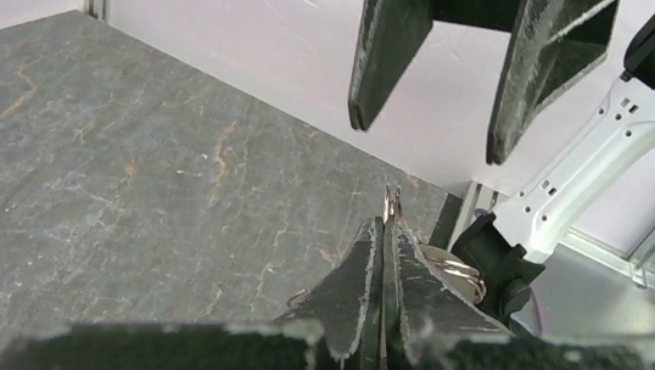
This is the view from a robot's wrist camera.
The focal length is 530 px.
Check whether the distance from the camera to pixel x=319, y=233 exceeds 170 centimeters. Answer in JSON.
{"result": false}

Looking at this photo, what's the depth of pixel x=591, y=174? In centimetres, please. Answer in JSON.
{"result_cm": 47.0}

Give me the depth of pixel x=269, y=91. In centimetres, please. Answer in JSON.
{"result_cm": 92.5}

